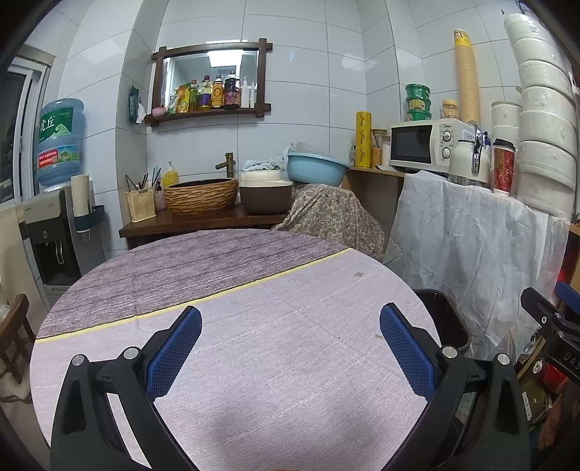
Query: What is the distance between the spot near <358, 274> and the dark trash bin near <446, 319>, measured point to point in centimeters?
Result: 41.0
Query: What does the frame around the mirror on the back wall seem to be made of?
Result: The mirror's frame seems to be made of dark wood.
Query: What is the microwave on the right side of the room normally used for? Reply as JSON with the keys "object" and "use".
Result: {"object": "microwave", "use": "heating food"}
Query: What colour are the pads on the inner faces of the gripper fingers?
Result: Blue
